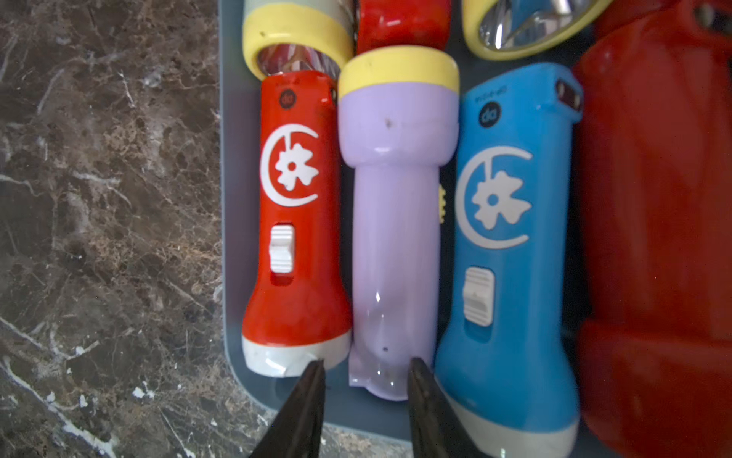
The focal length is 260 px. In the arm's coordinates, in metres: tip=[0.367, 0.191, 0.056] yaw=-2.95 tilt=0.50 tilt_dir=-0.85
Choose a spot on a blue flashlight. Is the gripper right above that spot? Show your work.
Blue flashlight: at (510, 258)
Spot straight below the gripper: (369, 365)
Offset right in the image ≈ 0.047 m
Offset up in the image ≈ 0.042 m
Image right, in the arm's axes = (cos(yaw), sin(yaw)) = (cos(-2.95), sin(-2.95)) = (-0.982, -0.190)
Image up, in the arm's axes = (-sin(yaw), cos(yaw)) = (0.190, -0.982)
Move = offset right · image right + offset up · image up = 0.047 · (-0.982, -0.190) + 0.042 · (0.190, -0.982) = (-0.038, -0.050) m
New position = tip + move = (0.367, 0.191) + (-0.038, -0.050) = (0.329, 0.141) m
Length of the move = √((-0.038)² + (-0.050)²) = 0.063 m
Lined up (within 0.02 m)? 0.063 ≥ 0.02, so no
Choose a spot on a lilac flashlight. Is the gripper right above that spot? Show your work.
Lilac flashlight: at (395, 238)
Spot straight below the gripper: (369, 365)
Offset right in the image ≈ 0.010 m
Offset up in the image ≈ 0.047 m
Image right, in the arm's axes = (cos(yaw), sin(yaw)) = (cos(-2.95), sin(-2.95)) = (-0.982, -0.190)
Image up, in the arm's axes = (-sin(yaw), cos(yaw)) = (0.190, -0.982)
Move = offset right · image right + offset up · image up = 0.010 · (-0.982, -0.190) + 0.047 · (0.190, -0.982) = (-0.001, -0.048) m
New position = tip + move = (0.367, 0.191) + (-0.001, -0.048) = (0.366, 0.143) m
Length of the move = √((-0.001)² + (-0.048)²) = 0.048 m
Lined up (within 0.02 m)? 0.048 ≥ 0.02, so no
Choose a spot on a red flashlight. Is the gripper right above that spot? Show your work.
Red flashlight: at (294, 222)
Spot straight below the gripper: (369, 365)
Offset right in the image ≈ -0.032 m
Offset up in the image ≈ 0.052 m
Image right, in the arm's axes = (cos(yaw), sin(yaw)) = (cos(-2.95), sin(-2.95)) = (-0.982, -0.190)
Image up, in the arm's axes = (-sin(yaw), cos(yaw)) = (0.190, -0.982)
Move = offset right · image right + offset up · image up = -0.032 · (-0.982, -0.190) + 0.052 · (0.190, -0.982) = (0.041, -0.045) m
New position = tip + move = (0.367, 0.191) + (0.041, -0.045) = (0.408, 0.146) m
Length of the move = √(0.041² + (-0.045)²) = 0.061 m
Lined up (within 0.02 m)? 0.061 ≥ 0.02, so no
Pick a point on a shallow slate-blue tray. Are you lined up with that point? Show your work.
Shallow slate-blue tray: at (233, 238)
Spot straight below the gripper: (369, 365)
Offset right in the image ≈ -0.059 m
Offset up in the image ≈ 0.045 m
Image right, in the arm's axes = (cos(yaw), sin(yaw)) = (cos(-2.95), sin(-2.95)) = (-0.982, -0.190)
Image up, in the arm's axes = (-sin(yaw), cos(yaw)) = (0.190, -0.982)
Move = offset right · image right + offset up · image up = -0.059 · (-0.982, -0.190) + 0.045 · (0.190, -0.982) = (0.066, -0.033) m
New position = tip + move = (0.367, 0.191) + (0.066, -0.033) = (0.433, 0.158) m
Length of the move = √(0.066² + (-0.033)²) = 0.074 m
Lined up (within 0.02 m)? 0.074 ≥ 0.02, so no
